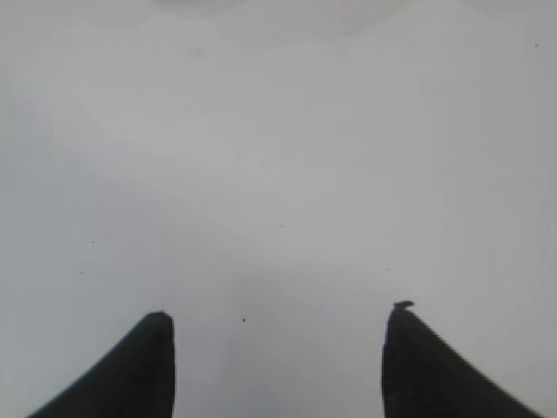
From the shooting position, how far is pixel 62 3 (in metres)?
0.284

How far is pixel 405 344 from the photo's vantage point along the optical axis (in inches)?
4.04

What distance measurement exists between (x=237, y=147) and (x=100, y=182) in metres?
0.075

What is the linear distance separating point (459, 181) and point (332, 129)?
0.081 m

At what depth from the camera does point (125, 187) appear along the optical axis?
292 mm

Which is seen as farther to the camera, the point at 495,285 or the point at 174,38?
the point at 495,285

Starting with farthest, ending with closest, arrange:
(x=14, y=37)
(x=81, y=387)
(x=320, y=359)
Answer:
(x=320, y=359), (x=14, y=37), (x=81, y=387)

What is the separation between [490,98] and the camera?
0.325 meters

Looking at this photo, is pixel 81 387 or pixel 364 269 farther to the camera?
pixel 364 269

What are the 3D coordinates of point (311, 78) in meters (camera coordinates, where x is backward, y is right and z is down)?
(-0.307, 0.018, -0.073)

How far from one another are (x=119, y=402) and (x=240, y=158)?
226 mm

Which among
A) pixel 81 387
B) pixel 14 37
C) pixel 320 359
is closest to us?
pixel 81 387

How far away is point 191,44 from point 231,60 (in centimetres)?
2.3

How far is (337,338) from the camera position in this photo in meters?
0.314

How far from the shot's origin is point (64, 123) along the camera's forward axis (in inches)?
11.26

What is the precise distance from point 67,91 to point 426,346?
0.245m

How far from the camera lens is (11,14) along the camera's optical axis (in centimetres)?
28.0

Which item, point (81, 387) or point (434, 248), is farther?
point (434, 248)

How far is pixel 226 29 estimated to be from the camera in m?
0.298

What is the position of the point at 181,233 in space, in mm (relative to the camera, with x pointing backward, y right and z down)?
(-298, -53, 13)

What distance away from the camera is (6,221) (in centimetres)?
28.3

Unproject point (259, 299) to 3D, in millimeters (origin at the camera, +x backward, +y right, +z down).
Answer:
(-306, -10, 50)

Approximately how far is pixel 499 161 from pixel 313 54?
0.411 feet
